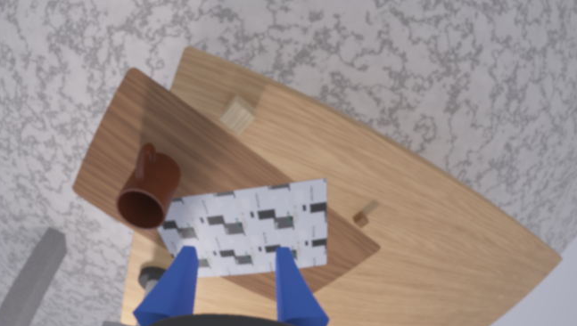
How much distance separates the camera from the cube at (237, 114) in inches? Number only. Answer: 13.1
How much distance separates the camera from the block at (360, 219) in inches? Number only. Answer: 18.1
How much distance separates the camera from the mug at (152, 183) in inches? Number only. Answer: 12.6
How much distance separates the camera from the spot at (215, 85) in inches? Number only. Answer: 13.4
How much distance separates the camera from the spot at (418, 292) in inches? Number only. Answer: 26.0
How much distance separates the camera from the spot at (170, 156) in inches? Number only. Answer: 15.1
Tell me the distance between the mug at (152, 183) and the block at (360, 219). In inches, please. Number only. Answer: 12.9
